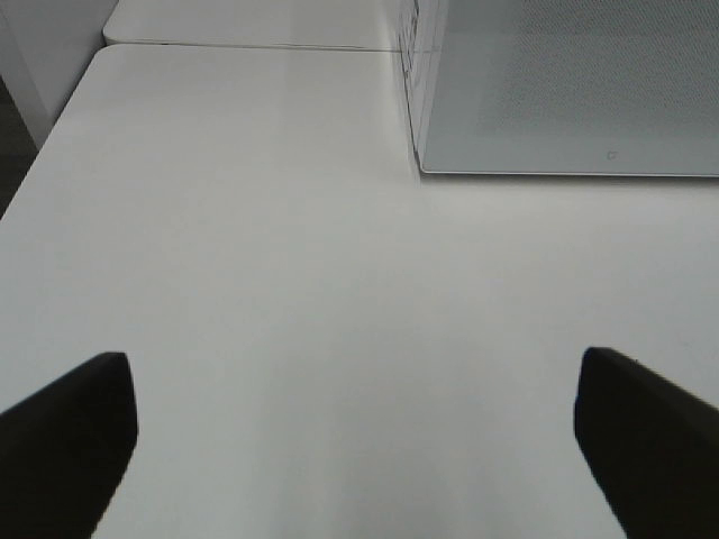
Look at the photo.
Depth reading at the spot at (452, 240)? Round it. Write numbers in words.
Forty-eight centimetres.
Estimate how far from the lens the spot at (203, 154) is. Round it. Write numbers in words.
Fifty-four centimetres.
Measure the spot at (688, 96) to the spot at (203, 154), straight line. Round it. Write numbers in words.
Forty-three centimetres.
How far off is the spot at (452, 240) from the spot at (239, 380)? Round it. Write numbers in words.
Twenty-one centimetres.
